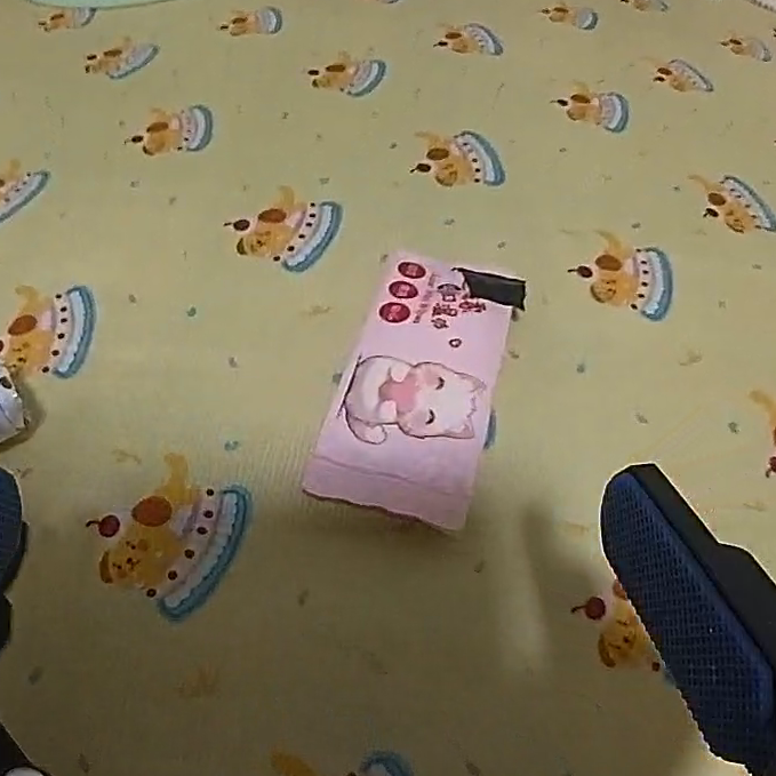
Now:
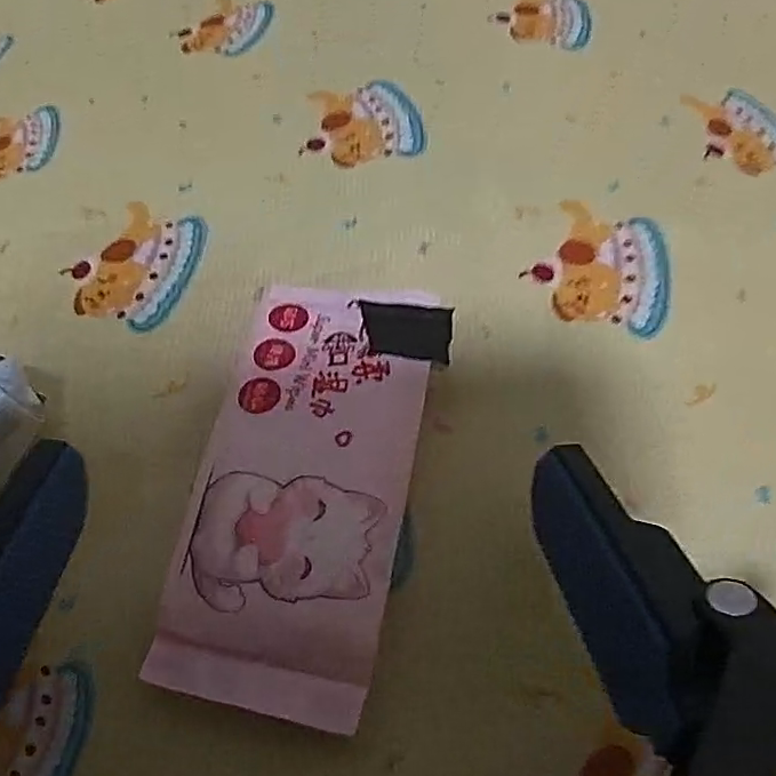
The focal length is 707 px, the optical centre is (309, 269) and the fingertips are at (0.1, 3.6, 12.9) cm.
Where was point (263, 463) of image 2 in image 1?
[399, 352]
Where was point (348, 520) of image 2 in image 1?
[459, 390]
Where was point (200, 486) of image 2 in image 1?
[352, 364]
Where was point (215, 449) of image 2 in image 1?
[363, 342]
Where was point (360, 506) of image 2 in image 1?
[468, 383]
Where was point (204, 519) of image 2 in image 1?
[355, 384]
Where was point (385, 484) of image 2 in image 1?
[484, 372]
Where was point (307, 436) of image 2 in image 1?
[430, 338]
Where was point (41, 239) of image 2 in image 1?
[205, 199]
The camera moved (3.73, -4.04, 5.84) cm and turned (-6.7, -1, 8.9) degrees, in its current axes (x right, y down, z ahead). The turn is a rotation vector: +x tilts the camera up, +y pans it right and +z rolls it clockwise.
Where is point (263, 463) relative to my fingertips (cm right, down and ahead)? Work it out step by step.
Same point in image 1: (399, 352)
Lens distortion: small
With the camera's turn undone = (399, 352) rotated by (6.7, 1, -8.9) degrees = (416, 254)
Shift in y = 254 − 463 = -209 px
Pixels from centre = 254 − 269 = -15 px
Depth = (focal length × move down − pixels from centre × move ahead) / shift = (707 × (-4.04) − (-15) × 5.84) / (-209) = (-2856.28 − (-87.6)) / (-209) = -2768.68 / (-209) = 13.2 cm
Right of the camera = (x − centre x) × depth / focal length = (263 − 309) × 13.2 / 707 = -0.9 cm
Down from the camera = (y − centre y) × depth / focal length = (463 − 269) × 13.2 / 707 = 3.6 cm
From the fingertips = (right, down, depth) − fingertips = (-0.9, 3.6, 13.2) − (0.1, 3.6, 12.9) = (-1.0, 0.0, 0.3) cm
Would closing now pinch that exact spot? yes
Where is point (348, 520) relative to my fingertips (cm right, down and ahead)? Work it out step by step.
Same point in image 1: (459, 390)
Lens distortion: small
With the camera's turn undone = (459, 390) rotated by (6.7, 1, -8.9) degrees = (481, 282)
Shift in y = 282 − 520 = -238 px
Pixels from centre = 282 − 269 = 13 px
Depth = (focal length × move down − pixels from centre × move ahead) / shift = (707 × (-4.04) − 13 × 5.84) / (-238) = (-2856.28 − 75.92) / (-238) = -2932.2 / (-238) = 12.3 cm
Right of the camera ≈ 0.7 cm
Down from the camera ≈ 4.6 cm
From the fingertips = (right, down, depth) − fingertips = (0.7, 4.6, 12.3) − (0.1, 3.6, 12.9) = (0.6, 1.0, -0.6) cm
Would closing now pinch that exact spot? yes
